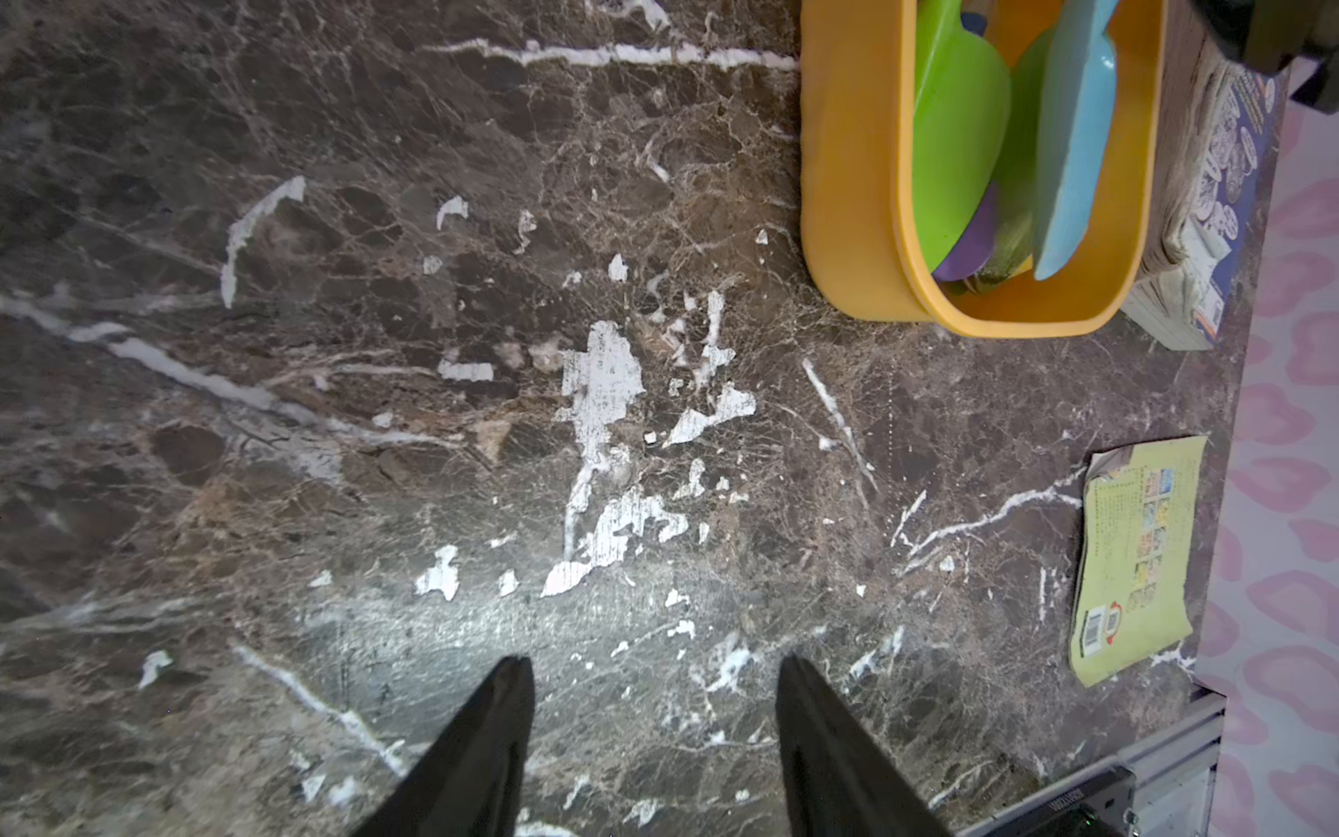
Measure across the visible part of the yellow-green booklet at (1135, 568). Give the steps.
Physical size ≈ 17.9 cm
Edges: (1129, 665), (1145, 443)
Size in pixels = √((1145 − 1129)² + (665 − 443)²) = 223 px
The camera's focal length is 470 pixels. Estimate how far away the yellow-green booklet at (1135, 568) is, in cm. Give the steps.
Distance from the camera = focal length × physical size ÷ size in pixels = 470 × 17.9 ÷ 223 = 37.7 cm
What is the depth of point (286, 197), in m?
0.14
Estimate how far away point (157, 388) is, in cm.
13.4
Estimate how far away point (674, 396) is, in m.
0.20
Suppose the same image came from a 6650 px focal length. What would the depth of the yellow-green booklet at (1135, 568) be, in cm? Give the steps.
Distance from the camera = focal length × physical size ÷ size in pixels = 6650 × 17.9 ÷ 223 = 533.8 cm
